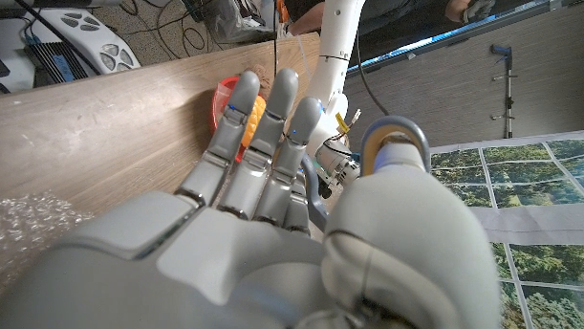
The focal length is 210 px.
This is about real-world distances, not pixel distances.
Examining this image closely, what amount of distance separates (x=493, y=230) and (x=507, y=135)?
1.578 metres

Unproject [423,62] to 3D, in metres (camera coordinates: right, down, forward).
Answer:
(1.073, -0.764, 1.729)

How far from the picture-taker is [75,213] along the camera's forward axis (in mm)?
243

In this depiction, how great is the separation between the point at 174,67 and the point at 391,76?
1939 mm

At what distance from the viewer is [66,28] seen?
0.668 metres

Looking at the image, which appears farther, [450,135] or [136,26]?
[450,135]

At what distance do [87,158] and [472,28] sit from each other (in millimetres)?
2172

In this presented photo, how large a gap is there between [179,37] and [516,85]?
233.4 centimetres

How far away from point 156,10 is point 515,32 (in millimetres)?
2275

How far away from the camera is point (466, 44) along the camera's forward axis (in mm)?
1572

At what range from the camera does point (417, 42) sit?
1.691m

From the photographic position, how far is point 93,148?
263mm

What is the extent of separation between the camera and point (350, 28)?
1.289 ft

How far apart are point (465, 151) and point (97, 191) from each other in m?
1.286

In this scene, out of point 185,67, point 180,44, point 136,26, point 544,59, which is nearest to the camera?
point 185,67

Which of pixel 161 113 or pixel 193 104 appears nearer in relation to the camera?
pixel 161 113

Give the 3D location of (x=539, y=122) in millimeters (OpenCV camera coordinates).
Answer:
(1859, -288, 1568)

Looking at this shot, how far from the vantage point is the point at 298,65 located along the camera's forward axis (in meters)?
0.733

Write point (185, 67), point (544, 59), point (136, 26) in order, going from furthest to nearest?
point (544, 59)
point (136, 26)
point (185, 67)

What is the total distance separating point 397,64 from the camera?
5.950 ft

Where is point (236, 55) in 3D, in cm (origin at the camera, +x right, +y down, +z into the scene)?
(-12.3, -22.2, 48.1)

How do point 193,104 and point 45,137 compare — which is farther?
point 193,104

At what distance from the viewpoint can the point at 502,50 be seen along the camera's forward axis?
4.927ft
